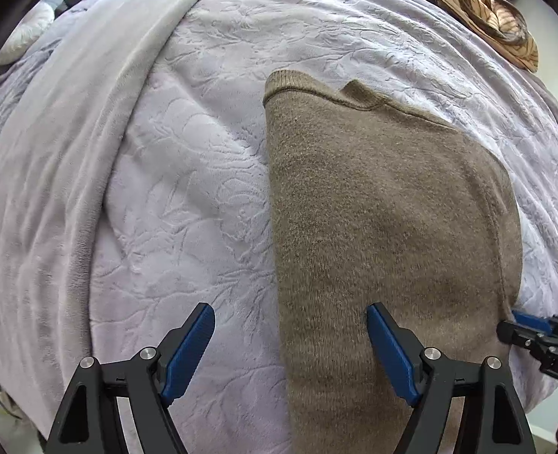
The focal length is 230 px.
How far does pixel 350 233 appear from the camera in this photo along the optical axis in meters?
0.112

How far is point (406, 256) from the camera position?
112 mm

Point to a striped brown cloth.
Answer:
(492, 22)

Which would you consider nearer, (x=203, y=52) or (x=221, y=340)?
(x=221, y=340)

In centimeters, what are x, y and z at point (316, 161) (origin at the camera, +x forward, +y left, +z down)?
(12.5, -2.0, -3.7)

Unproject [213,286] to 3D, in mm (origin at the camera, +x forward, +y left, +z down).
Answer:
(136, 41, 36)

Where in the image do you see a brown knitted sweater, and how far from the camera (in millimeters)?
[382,219], 116 millimeters

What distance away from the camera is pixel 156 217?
0.147 meters

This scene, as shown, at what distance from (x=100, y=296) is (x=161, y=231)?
0.073m

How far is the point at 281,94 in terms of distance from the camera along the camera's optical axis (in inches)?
5.66

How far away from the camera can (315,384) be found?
0.092 m

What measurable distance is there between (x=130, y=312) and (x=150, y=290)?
0.080 feet

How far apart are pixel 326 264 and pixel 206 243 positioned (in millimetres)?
78

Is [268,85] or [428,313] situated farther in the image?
[268,85]

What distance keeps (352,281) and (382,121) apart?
0.395 feet

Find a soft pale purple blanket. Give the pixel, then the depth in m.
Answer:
(197, 197), 0.151 m

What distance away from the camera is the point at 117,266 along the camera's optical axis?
5.42 inches

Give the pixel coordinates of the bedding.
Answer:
(61,166)

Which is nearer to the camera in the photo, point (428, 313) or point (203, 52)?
point (428, 313)

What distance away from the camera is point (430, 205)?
0.401 ft

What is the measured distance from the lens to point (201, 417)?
0.355 ft
